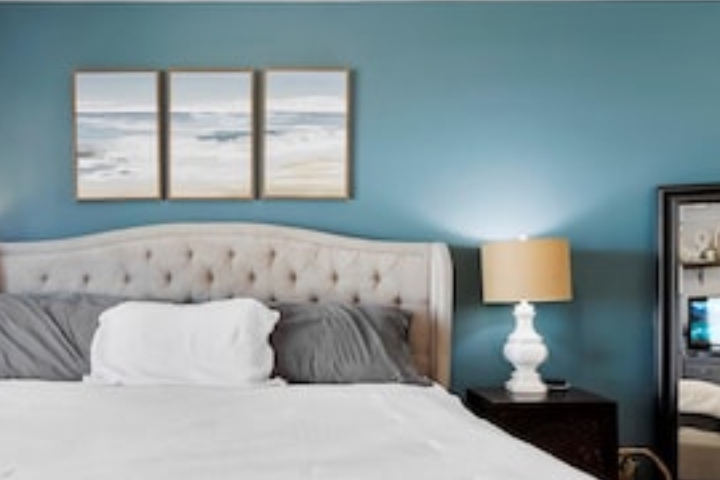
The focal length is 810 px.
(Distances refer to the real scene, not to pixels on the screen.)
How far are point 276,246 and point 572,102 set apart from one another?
1492 mm

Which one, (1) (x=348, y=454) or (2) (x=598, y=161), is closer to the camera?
(1) (x=348, y=454)

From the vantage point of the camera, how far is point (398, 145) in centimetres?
369

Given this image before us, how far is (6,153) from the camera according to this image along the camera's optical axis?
3.59 m

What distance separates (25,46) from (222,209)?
1132 mm

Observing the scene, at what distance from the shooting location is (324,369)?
118 inches

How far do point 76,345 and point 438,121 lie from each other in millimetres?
1836

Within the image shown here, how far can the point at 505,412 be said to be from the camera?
3.19 metres

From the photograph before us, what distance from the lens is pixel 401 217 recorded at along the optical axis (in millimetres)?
3680

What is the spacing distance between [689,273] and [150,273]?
7.72ft

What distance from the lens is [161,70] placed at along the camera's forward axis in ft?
11.9

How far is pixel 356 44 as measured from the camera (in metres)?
3.69

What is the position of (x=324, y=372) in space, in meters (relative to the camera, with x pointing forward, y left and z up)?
(2.99, 0.14, -0.50)

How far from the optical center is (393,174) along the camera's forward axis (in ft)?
12.1

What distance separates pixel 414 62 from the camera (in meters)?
3.70

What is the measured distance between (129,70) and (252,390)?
170 cm

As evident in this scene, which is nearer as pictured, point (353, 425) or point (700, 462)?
point (353, 425)

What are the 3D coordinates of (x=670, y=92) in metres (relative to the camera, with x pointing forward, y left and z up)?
(3.77, -1.41, 0.66)

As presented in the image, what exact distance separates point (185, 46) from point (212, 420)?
205 centimetres

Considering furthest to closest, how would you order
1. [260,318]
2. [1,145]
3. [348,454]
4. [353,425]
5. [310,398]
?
[1,145]
[260,318]
[310,398]
[353,425]
[348,454]

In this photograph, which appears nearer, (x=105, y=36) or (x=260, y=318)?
(x=260, y=318)

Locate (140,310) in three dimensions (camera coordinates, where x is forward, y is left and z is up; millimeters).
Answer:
(3022, 833, -272)

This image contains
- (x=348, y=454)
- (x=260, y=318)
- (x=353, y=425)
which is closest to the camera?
(x=348, y=454)
